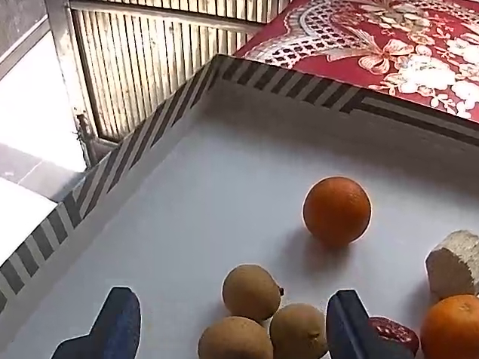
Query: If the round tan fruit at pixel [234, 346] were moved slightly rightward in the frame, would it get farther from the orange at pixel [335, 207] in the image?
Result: no
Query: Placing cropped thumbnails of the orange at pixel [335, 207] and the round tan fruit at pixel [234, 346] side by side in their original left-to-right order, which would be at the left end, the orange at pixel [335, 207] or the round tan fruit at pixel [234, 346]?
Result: the round tan fruit
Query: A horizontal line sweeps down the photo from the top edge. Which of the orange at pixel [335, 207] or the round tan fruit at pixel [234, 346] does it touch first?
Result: the orange
